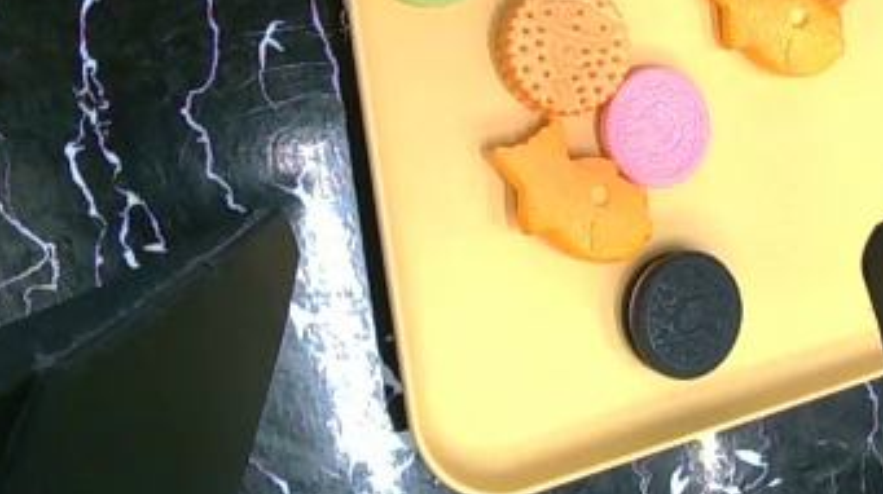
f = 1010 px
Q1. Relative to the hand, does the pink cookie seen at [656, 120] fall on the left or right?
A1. right

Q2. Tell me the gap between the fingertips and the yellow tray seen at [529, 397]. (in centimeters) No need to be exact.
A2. 21

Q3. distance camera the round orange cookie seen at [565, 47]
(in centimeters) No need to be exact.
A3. 35

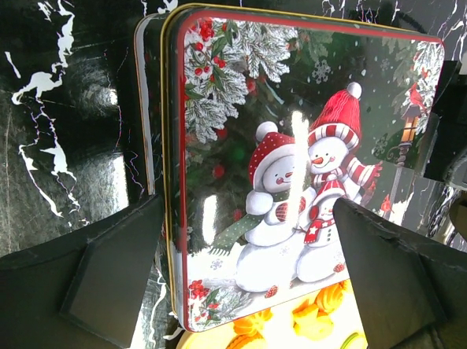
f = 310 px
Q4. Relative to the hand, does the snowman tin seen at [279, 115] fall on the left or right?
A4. right

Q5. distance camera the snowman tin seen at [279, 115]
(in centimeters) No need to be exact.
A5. 14

